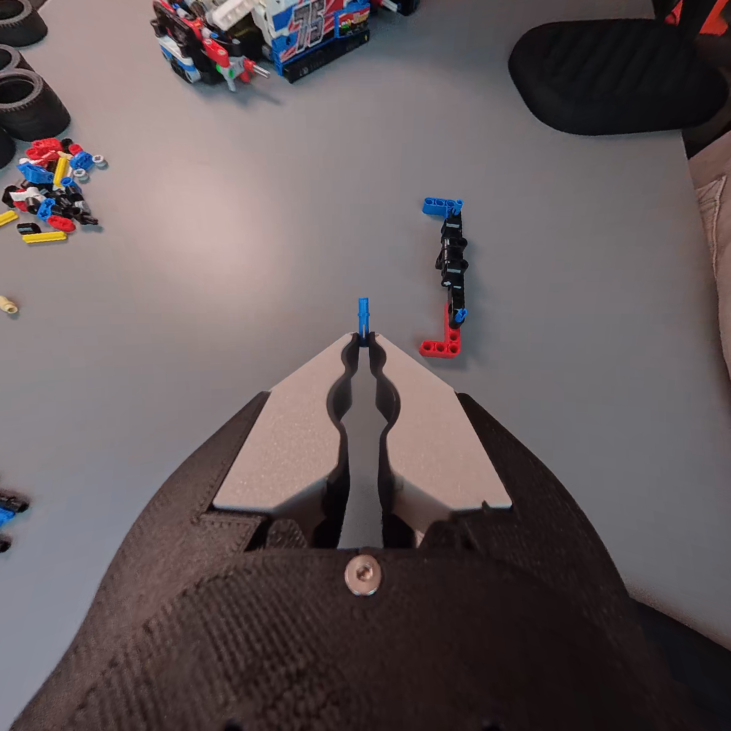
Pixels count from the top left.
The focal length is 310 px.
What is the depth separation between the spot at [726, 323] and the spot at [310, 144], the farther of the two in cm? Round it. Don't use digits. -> Six centimetres.
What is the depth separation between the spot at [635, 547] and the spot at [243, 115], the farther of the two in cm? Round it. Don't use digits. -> Nine centimetres.
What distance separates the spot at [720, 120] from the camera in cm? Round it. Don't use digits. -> Twenty-nine centimetres.
